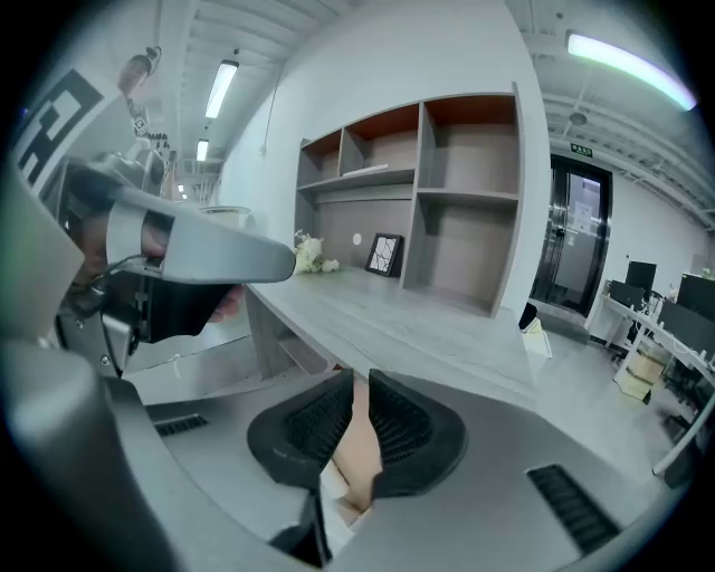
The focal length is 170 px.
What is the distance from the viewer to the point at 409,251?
0.454 metres

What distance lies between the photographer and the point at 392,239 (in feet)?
1.956

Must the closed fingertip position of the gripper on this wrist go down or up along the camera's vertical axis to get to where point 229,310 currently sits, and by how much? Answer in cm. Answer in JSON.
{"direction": "up", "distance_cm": 3.5}

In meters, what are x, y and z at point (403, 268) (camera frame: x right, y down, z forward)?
(0.122, -0.053, 0.468)

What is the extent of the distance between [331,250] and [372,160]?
463 millimetres

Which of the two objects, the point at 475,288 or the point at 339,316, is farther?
the point at 475,288

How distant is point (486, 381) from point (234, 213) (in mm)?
1719

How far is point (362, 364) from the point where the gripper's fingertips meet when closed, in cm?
9.5

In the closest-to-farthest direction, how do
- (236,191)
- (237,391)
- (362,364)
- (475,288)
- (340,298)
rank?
(362,364), (340,298), (475,288), (237,391), (236,191)

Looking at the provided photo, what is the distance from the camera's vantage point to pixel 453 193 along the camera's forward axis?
34.3 centimetres

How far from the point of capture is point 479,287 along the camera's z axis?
0.448 metres

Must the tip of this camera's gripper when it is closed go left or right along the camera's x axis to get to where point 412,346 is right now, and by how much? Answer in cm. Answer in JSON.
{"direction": "right", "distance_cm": 8.2}

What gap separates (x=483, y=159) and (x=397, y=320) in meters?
0.523

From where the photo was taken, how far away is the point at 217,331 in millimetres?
782

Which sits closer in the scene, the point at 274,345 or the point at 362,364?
the point at 362,364

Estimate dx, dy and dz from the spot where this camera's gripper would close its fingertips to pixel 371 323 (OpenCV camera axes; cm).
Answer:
(2.5, 0.9, 18.1)

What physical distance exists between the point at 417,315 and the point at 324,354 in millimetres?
203

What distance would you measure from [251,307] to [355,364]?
0.747 meters

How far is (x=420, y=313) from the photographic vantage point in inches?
13.39

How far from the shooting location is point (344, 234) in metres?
0.766

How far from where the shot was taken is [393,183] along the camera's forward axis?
531 mm

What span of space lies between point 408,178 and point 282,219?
1.018 meters

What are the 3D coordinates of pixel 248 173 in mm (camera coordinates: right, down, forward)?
(-1321, -1339, 1541)

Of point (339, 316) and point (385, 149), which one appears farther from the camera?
point (385, 149)

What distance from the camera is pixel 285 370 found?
998 mm

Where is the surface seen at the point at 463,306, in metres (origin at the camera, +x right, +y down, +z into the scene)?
(0.260, 0.049, 0.391)

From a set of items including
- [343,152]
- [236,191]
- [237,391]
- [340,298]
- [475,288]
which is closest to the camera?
[340,298]
